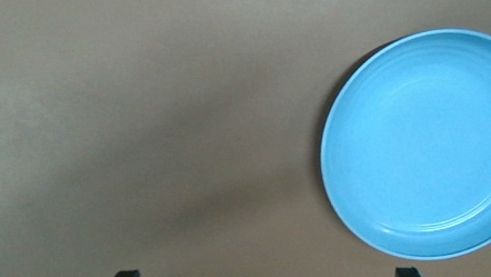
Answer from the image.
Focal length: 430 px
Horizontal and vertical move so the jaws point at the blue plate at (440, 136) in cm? right by 13.5 cm, up by 2.0 cm
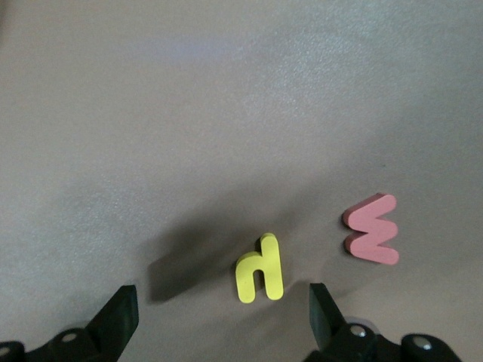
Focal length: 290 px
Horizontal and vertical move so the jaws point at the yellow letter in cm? right by 2.2 cm, up by 2.1 cm
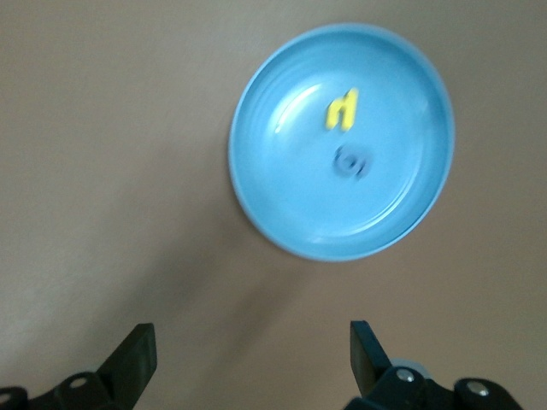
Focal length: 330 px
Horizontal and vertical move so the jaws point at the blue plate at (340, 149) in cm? right by 7.1 cm, up by 9.4 cm
